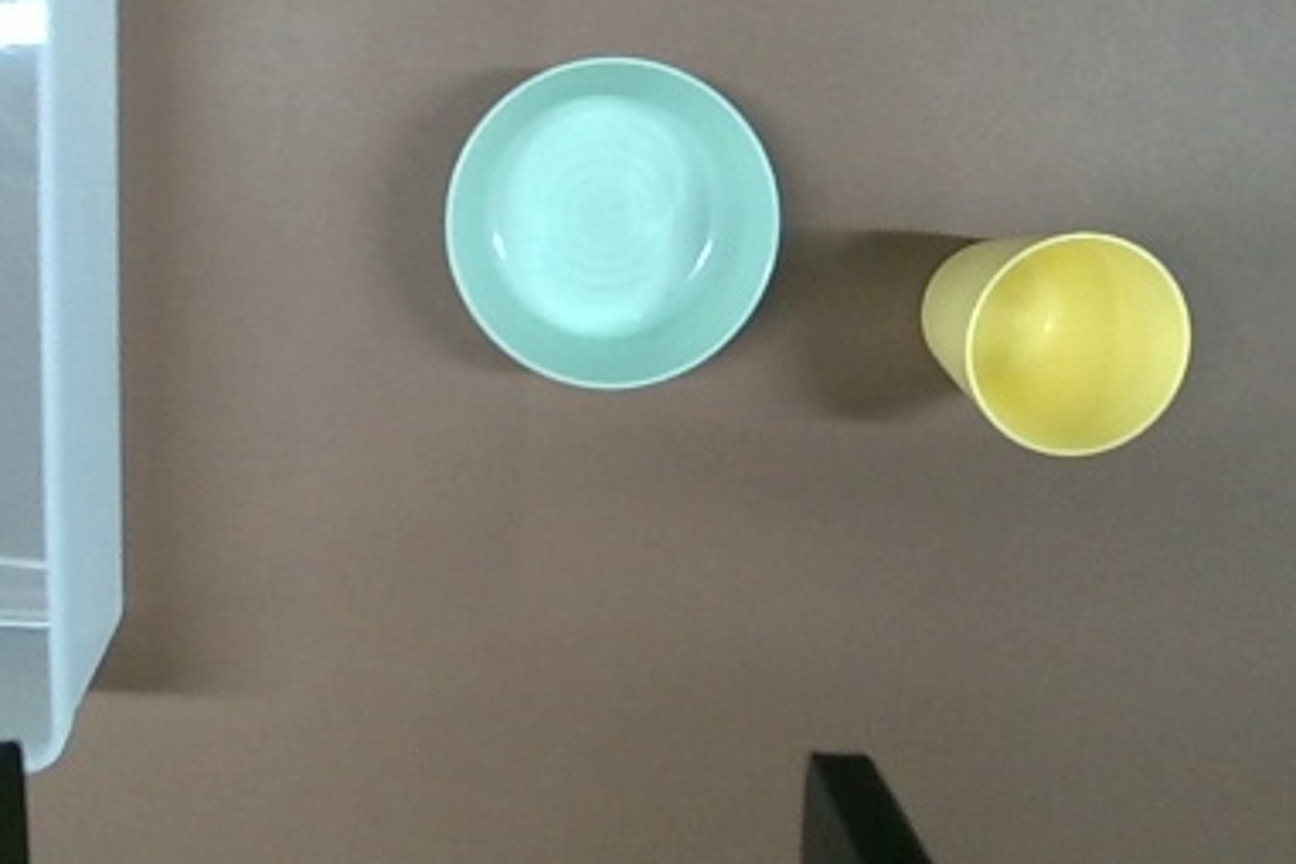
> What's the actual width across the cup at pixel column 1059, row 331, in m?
0.089 m
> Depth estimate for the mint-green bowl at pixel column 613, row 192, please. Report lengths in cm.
51.7 cm
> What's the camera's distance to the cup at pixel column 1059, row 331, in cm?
50.8 cm
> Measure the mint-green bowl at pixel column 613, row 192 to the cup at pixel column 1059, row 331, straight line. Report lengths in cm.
18.0 cm
